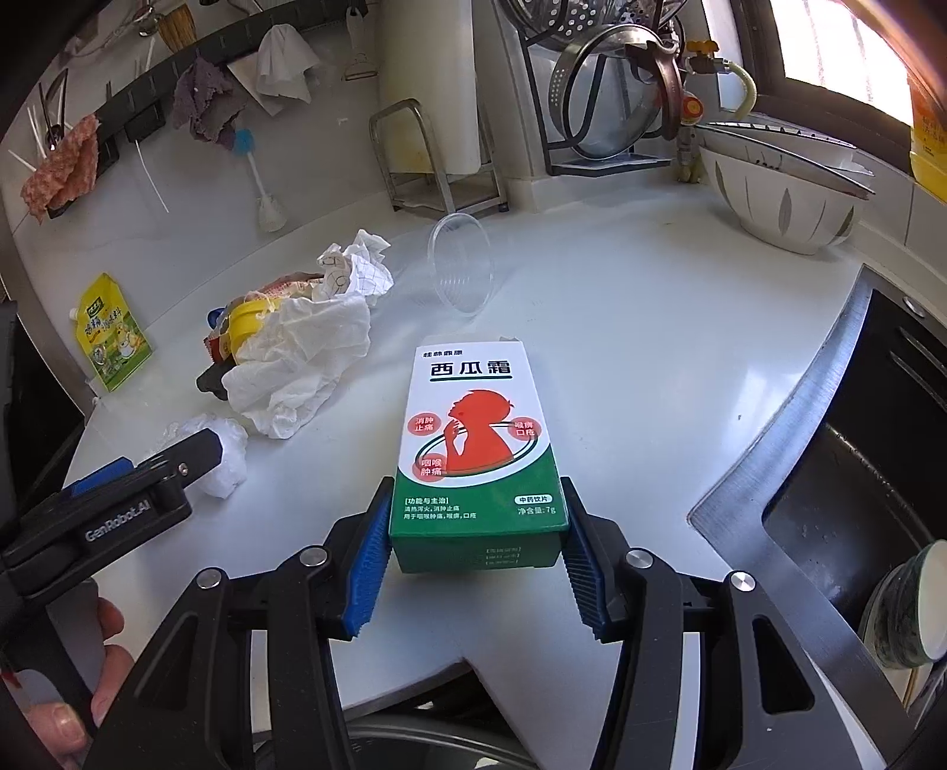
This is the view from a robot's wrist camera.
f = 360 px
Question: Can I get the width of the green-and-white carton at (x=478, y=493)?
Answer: Looks like 49 mm.

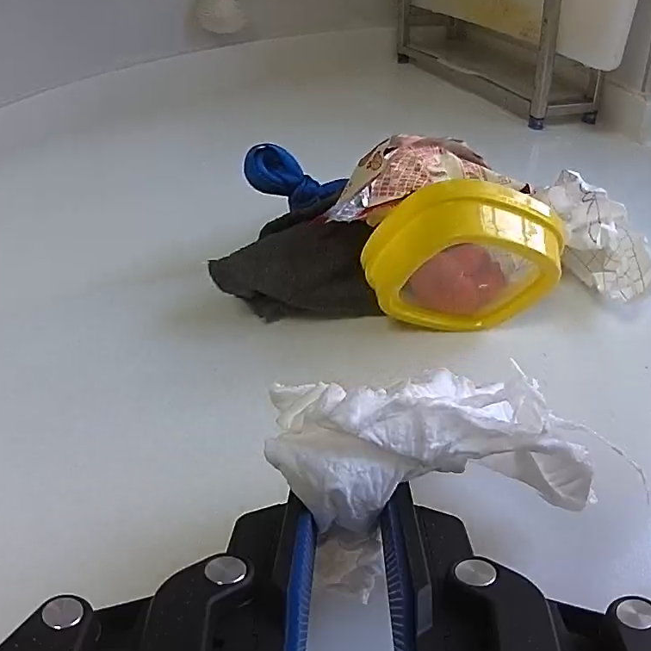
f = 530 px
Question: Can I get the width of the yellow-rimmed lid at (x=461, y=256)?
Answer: Looks like 73 mm.

